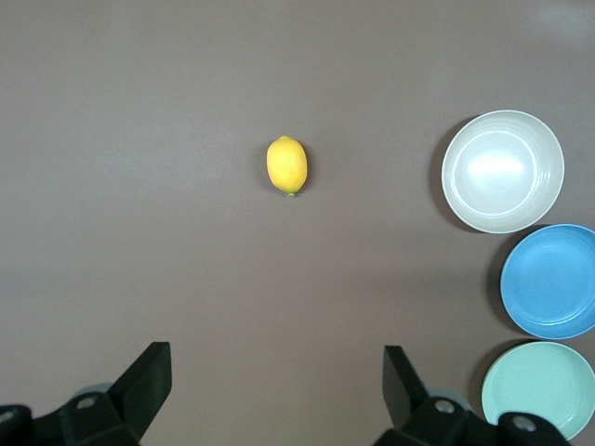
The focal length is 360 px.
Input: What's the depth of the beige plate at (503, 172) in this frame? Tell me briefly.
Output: The depth is 59.1 centimetres.
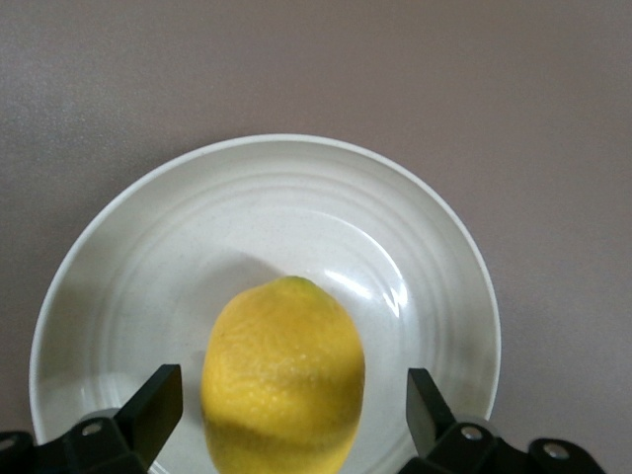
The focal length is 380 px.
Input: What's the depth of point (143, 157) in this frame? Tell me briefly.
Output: The depth is 16.7 centimetres.
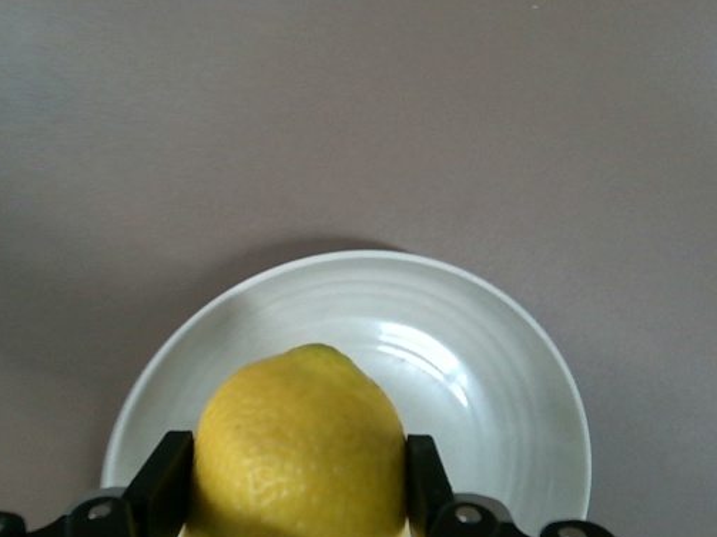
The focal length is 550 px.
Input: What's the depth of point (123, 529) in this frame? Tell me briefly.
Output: The depth is 10.4 centimetres.
